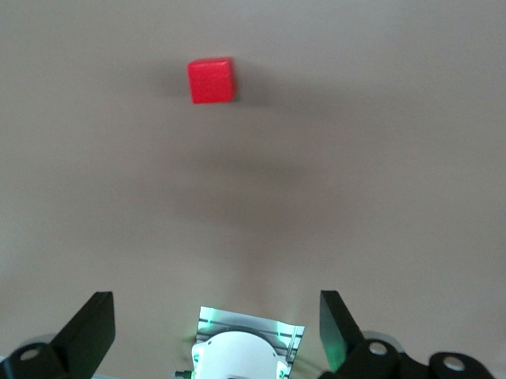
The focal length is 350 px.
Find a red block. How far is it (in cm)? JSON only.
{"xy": [212, 81], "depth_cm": 41.5}
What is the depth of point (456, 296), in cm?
56.2
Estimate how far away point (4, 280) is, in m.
0.65
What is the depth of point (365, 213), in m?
0.52
